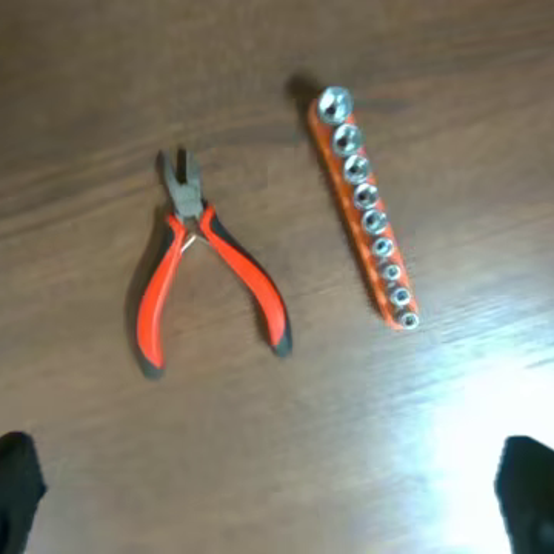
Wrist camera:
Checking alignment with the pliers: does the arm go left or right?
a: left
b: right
a
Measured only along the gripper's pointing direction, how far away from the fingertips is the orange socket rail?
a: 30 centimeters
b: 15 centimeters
b
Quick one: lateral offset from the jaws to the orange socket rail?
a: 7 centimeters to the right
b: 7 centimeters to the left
a
